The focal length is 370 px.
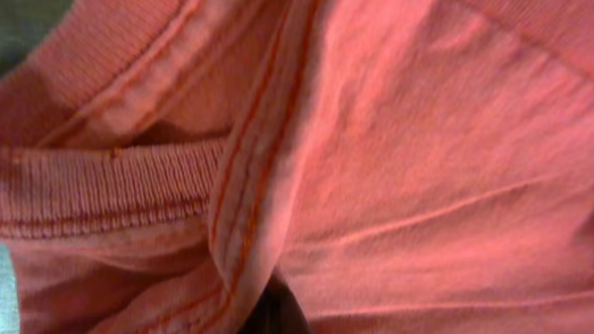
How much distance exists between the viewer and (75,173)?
0.076 meters

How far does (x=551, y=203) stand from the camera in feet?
0.356

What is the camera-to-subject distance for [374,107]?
0.298 feet

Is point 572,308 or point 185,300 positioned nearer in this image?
point 185,300

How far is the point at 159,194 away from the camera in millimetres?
80

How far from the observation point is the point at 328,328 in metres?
0.104

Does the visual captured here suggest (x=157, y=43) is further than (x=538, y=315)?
No

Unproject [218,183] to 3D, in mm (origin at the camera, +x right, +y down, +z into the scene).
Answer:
(-18, 4, 84)

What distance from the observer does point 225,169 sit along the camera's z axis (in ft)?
0.275

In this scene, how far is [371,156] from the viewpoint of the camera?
9.3 cm

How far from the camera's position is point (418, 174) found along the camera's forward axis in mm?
96

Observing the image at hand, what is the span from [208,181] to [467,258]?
7.6 cm

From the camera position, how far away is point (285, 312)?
0.077m

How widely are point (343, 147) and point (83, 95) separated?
0.059 metres

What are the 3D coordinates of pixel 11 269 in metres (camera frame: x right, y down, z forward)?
(-0.068, 0.024, 0.082)

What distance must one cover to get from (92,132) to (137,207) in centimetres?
1.9

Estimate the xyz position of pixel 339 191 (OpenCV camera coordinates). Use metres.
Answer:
(0.010, 0.006, 0.092)

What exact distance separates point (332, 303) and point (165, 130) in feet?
0.207

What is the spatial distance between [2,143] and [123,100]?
2.6 centimetres

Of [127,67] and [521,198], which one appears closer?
[127,67]

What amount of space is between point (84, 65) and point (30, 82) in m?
0.011
